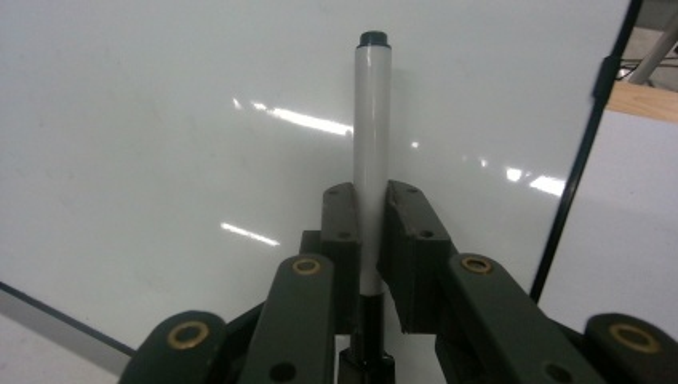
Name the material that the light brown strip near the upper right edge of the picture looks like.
Light-coloured wood
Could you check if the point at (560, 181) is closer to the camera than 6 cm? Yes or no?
no
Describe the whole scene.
A dark robotic gripper holds a white marker with a dark tip at its top end between its two jaws. Behind it is a glossy whiteboard with a dark edge, showing bright reflections of lights. A white surface and a strip of light wood are visible on the right.
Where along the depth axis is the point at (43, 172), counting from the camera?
15 cm
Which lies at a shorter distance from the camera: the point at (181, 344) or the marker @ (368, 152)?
the point at (181, 344)
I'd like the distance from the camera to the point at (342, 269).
8 cm
